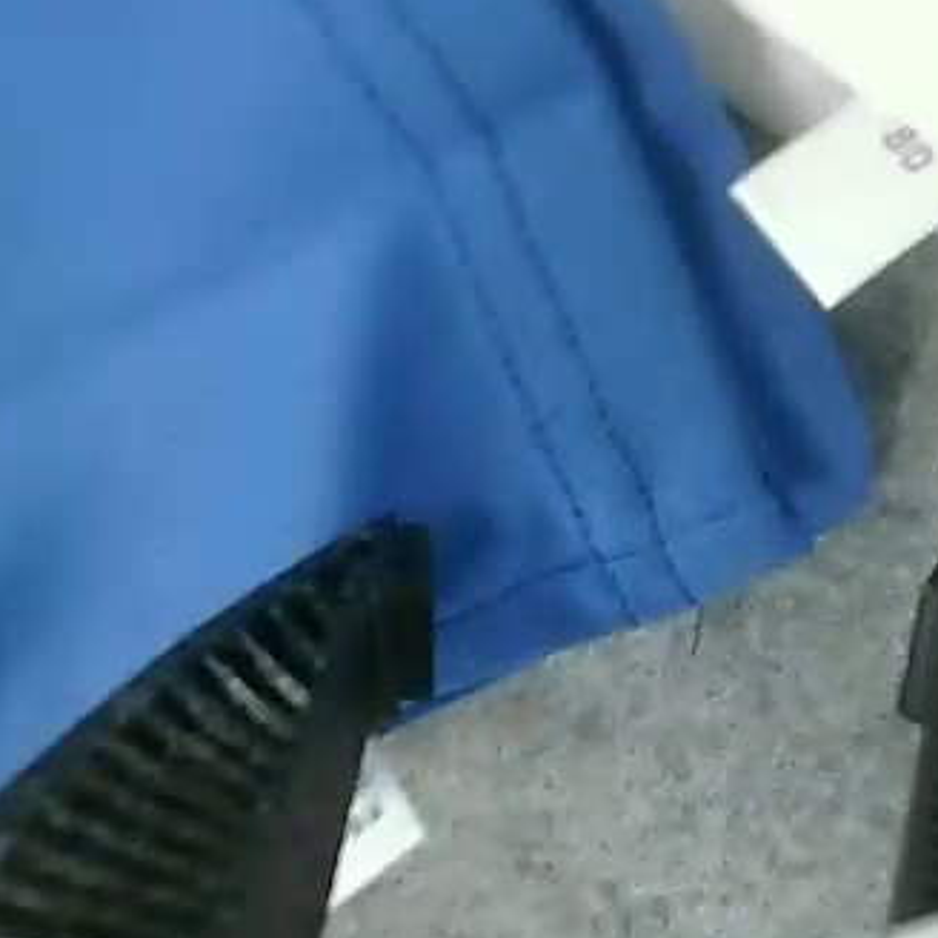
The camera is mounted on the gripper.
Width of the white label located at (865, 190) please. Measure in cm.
1.8cm.
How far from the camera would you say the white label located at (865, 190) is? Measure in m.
0.123m.
